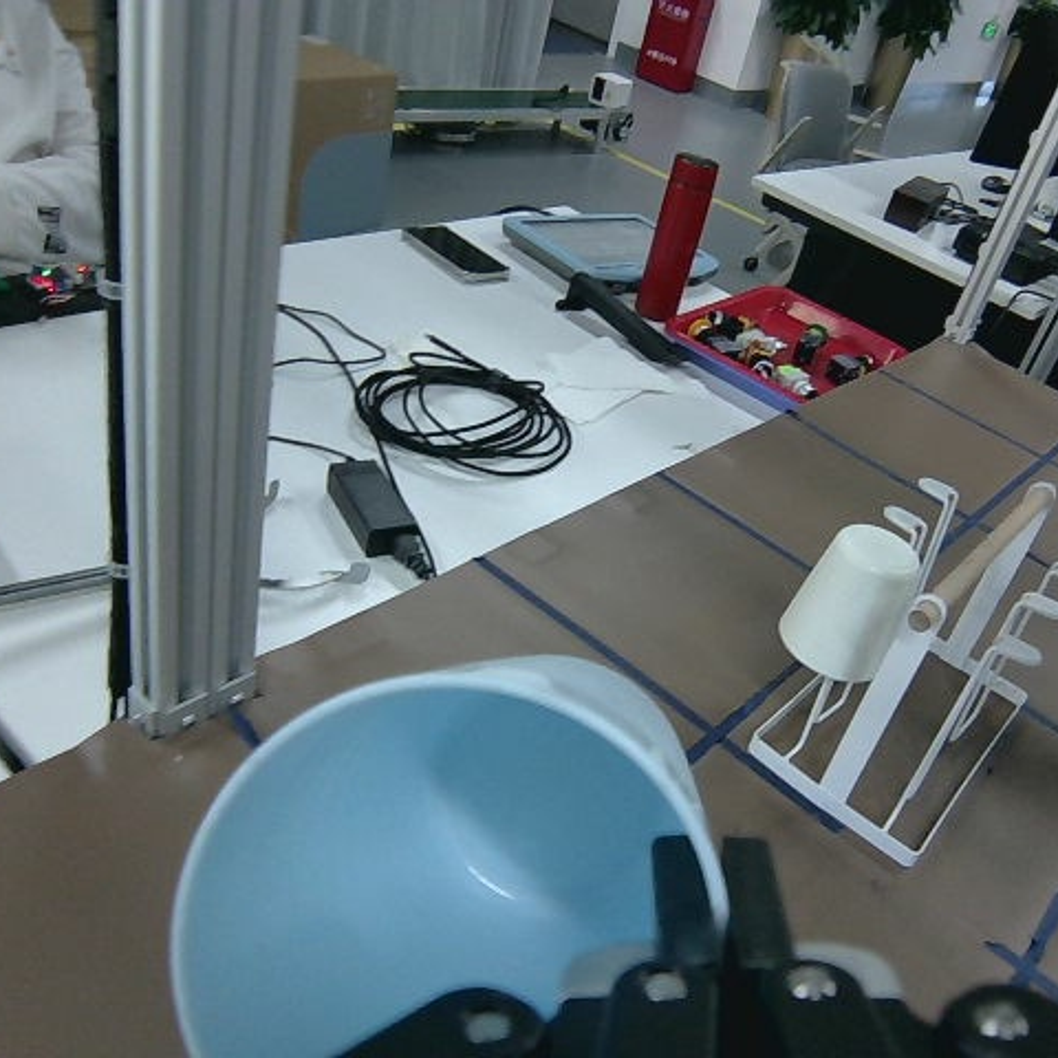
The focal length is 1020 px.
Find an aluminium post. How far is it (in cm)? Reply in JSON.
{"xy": [201, 355], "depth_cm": 46.6}
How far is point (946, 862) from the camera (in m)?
0.667
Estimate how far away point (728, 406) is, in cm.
129.2
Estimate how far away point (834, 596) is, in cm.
64.7
